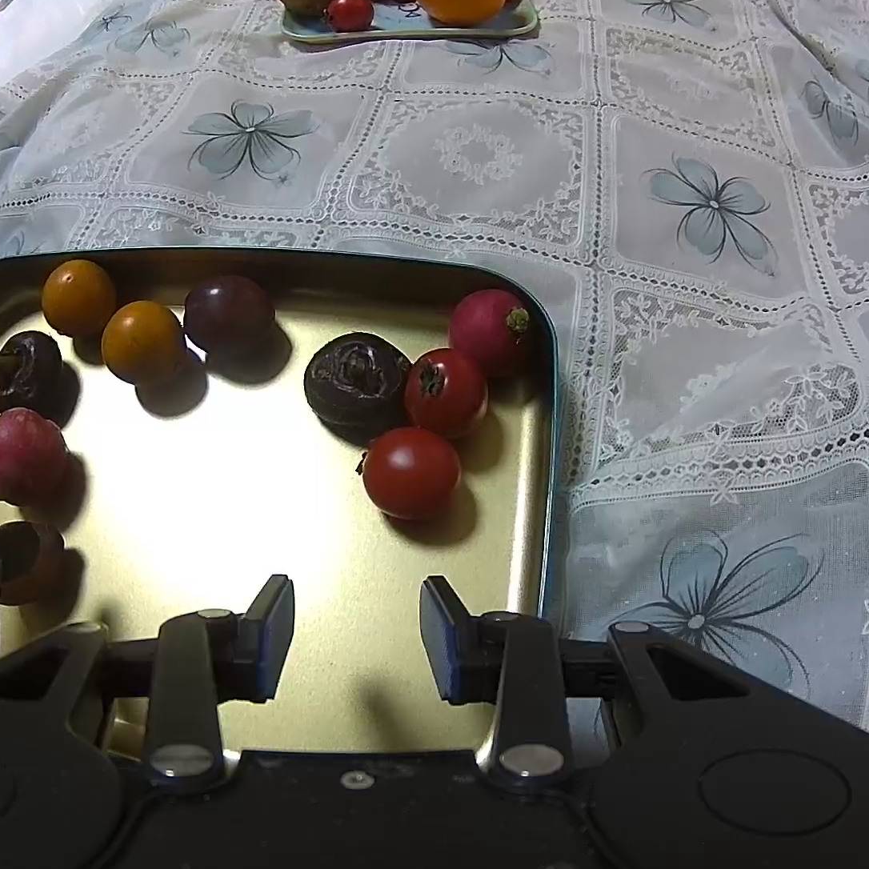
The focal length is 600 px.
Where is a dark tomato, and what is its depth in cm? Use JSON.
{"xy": [410, 469], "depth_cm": 20.9}
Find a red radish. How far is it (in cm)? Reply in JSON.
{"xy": [490, 324], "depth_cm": 22.8}
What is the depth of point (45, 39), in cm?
63.4
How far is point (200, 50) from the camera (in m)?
0.36
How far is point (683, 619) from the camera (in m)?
0.16
